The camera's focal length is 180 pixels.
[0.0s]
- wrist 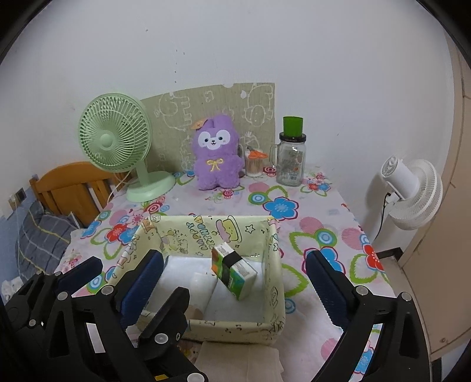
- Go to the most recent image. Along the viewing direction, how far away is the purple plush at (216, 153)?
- About 46.6 centimetres.
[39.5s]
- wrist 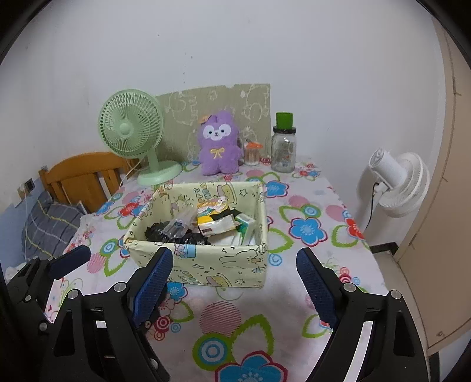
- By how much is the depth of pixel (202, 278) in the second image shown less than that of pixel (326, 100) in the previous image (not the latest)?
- 22.6 centimetres.
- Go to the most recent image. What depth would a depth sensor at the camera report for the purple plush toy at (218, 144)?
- About 53.9 centimetres.
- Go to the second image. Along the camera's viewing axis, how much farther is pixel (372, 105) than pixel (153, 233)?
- About 24.7 centimetres.
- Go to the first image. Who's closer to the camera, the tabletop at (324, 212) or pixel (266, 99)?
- The tabletop at (324, 212).
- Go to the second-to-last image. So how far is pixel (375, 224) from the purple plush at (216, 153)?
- About 66.8 centimetres.
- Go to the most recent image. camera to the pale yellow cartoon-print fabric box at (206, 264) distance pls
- About 21.4 centimetres.
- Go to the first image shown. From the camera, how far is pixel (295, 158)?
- About 43.5 centimetres.
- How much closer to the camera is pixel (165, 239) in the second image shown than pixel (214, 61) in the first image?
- 17.2 centimetres.
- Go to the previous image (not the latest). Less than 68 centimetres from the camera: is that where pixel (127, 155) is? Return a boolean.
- True
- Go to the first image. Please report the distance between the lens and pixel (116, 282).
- About 16.7 centimetres.
